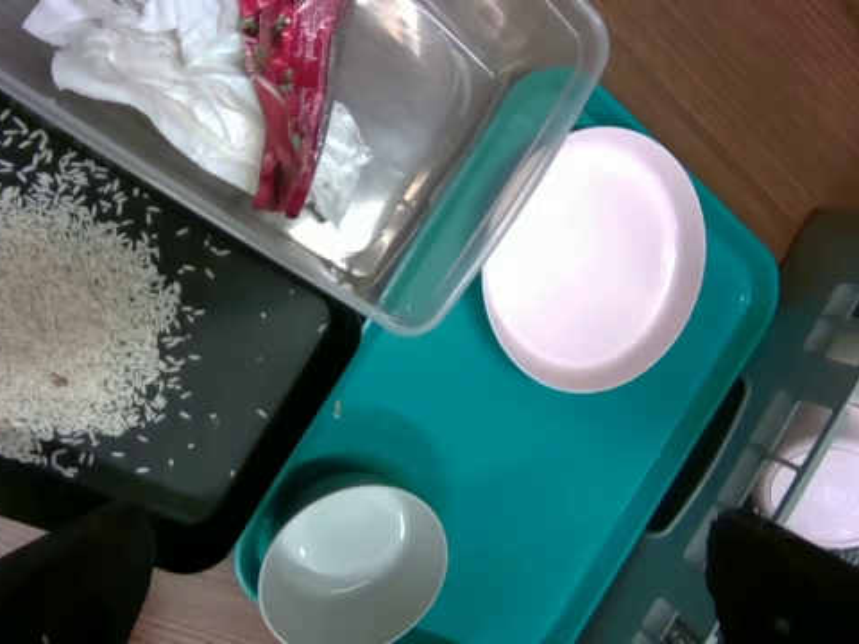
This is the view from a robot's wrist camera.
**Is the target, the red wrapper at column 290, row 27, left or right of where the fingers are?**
Left.

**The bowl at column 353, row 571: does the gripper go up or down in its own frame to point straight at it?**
Down.

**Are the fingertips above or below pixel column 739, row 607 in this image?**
Above.

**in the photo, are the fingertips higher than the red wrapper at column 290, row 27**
No.

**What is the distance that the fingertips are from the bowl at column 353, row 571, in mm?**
351mm.

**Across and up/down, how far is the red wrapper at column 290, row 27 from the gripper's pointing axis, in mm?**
70mm to the left / 78mm up.

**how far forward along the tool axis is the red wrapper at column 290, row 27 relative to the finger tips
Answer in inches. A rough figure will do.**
10in.

